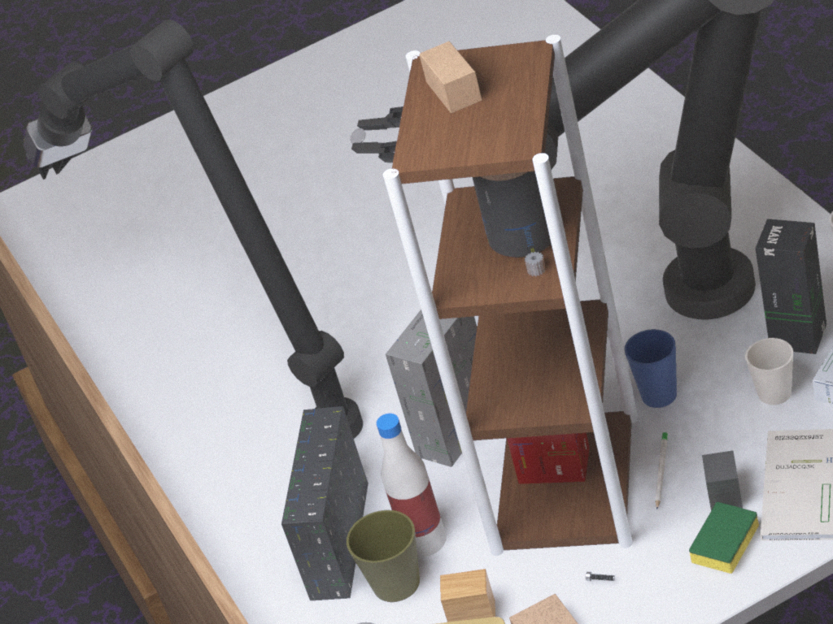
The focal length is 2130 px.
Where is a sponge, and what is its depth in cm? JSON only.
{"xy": [724, 537], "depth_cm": 275.2}
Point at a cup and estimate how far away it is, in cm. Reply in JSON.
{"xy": [386, 553], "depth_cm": 285.7}
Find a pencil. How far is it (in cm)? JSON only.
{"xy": [660, 469], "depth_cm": 289.2}
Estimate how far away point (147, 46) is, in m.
2.71
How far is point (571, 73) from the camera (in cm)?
279.3
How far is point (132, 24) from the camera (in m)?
5.42
